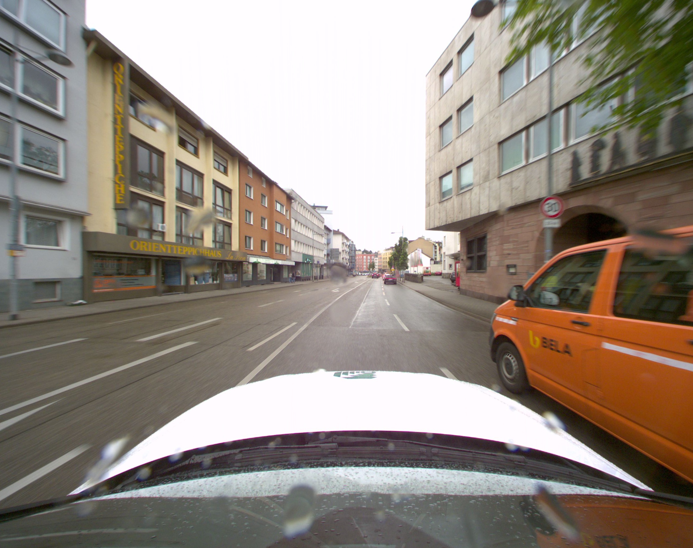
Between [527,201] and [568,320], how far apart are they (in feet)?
34.2

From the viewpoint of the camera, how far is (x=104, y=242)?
1256 centimetres

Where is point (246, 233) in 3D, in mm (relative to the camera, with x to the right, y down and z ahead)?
(-11077, -4097, 27482)

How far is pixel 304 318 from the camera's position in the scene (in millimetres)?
8959

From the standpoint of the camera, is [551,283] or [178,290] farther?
[178,290]

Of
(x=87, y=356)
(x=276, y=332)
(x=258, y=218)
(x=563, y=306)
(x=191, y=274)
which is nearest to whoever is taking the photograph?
(x=563, y=306)

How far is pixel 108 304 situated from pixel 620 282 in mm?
18166

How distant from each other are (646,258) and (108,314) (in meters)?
15.6

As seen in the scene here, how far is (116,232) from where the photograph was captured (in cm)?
1359

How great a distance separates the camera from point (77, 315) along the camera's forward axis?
1027 cm

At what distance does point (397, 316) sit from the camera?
979 cm

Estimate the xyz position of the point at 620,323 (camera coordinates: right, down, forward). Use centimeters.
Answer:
(209, 39, 201)

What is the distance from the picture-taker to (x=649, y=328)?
182 centimetres

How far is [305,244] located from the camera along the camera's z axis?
162 feet

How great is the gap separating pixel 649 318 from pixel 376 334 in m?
5.30

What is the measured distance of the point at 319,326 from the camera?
7.62 metres

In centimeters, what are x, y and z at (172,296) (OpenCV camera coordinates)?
(-1220, 158, 1773)

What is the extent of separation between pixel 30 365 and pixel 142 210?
47.6 ft

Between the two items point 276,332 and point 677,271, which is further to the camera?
point 276,332

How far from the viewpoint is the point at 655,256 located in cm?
190

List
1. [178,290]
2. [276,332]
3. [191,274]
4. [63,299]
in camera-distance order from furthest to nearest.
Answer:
[191,274], [178,290], [63,299], [276,332]

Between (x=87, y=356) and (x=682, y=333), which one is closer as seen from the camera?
(x=682, y=333)

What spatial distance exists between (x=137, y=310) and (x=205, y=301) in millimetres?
3908
